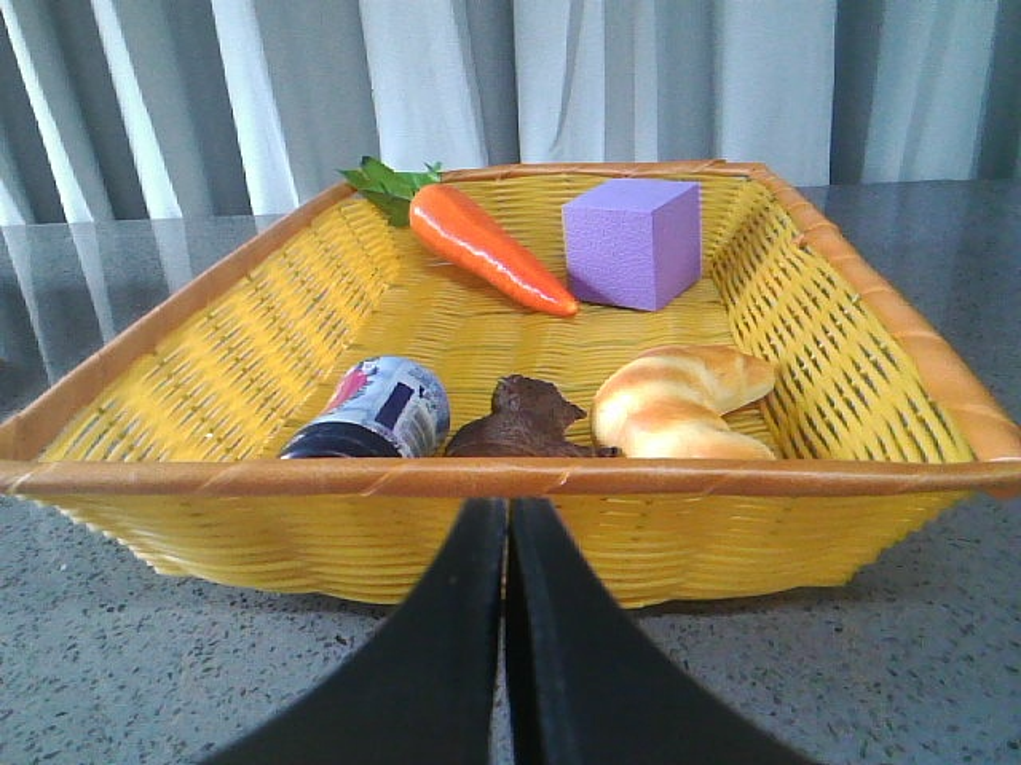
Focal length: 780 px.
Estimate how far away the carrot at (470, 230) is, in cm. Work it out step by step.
Real span ≈ 3.8 cm
Edges: (446, 258), (486, 213)
Span in the image = √((486 - 446)² + (258 - 213)²) = 60 px
Depth = focal length × real span / span in the image = 780 × 3.8 / 60 = 49.4 cm
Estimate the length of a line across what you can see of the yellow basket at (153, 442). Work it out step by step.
Real span ≈ 28.5 cm
Edges: (40, 398), (974, 376)
Span in the image = √((974 - 40)² + (398 - 376)²) = 934 px
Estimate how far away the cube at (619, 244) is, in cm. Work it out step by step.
Real span ≈ 8.3 cm
Edges: (565, 244), (701, 244)
Span in the image = 701 - 565 = 136 px
Depth = focal length × real span / span in the image = 780 × 8.3 / 136 = 47.6 cm
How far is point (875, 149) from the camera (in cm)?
70.7
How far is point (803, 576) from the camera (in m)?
0.244
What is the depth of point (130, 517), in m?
0.228
